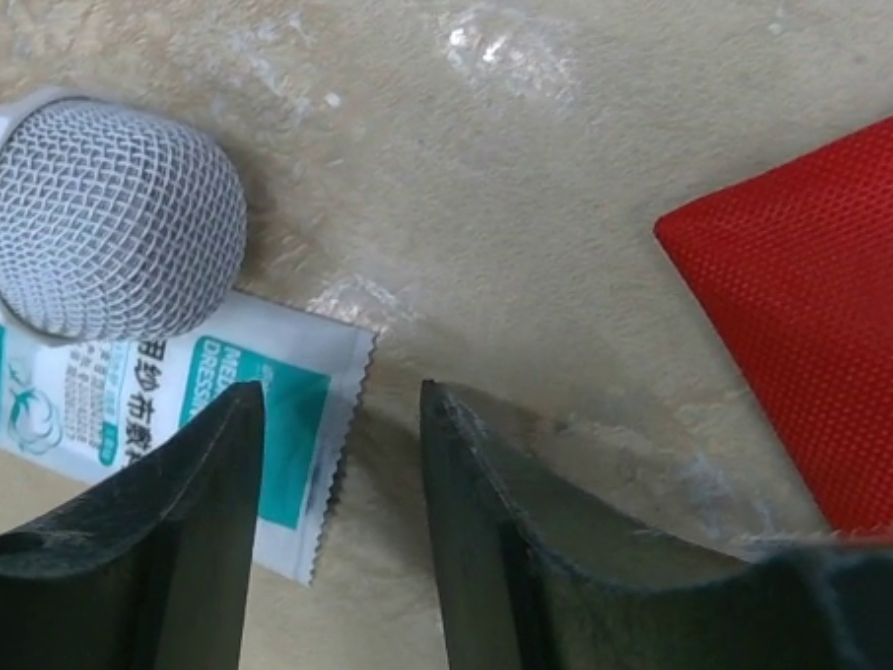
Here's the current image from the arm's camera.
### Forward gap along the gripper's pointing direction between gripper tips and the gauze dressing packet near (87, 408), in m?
0.017m

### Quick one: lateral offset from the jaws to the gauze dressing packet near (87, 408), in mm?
left by 60mm

